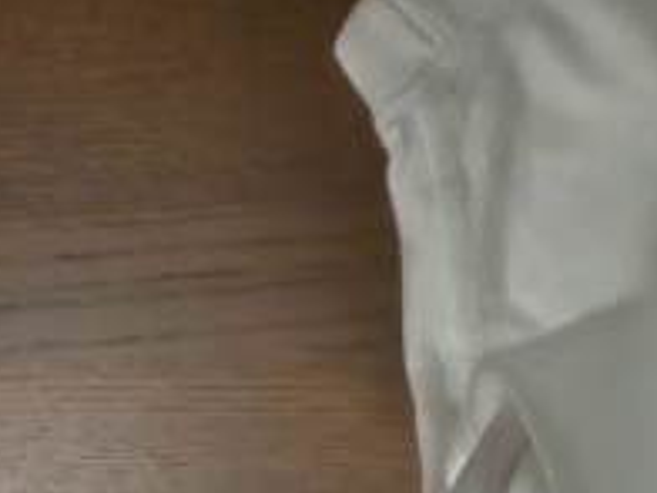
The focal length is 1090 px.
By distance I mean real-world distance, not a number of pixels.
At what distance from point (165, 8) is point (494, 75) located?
68 mm

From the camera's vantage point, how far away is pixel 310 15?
229 mm

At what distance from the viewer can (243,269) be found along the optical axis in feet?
0.831

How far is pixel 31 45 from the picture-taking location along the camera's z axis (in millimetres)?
248

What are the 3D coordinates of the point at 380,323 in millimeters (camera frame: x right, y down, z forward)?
(12, 17, 249)

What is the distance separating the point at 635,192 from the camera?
0.222 metres

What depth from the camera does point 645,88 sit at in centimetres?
21.5

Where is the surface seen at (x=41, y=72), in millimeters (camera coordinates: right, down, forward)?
(-57, -37, 249)

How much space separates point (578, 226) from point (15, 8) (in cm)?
12.4

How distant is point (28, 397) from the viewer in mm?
279

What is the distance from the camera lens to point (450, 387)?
246 millimetres

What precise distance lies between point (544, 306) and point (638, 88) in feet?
0.174

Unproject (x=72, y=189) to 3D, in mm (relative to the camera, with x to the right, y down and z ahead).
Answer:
(-53, -13, 257)

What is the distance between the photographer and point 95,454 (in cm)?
28.1

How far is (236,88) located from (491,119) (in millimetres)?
54

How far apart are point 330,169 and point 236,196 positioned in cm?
2.2

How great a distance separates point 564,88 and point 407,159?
0.036 m

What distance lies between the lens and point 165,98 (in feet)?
0.800
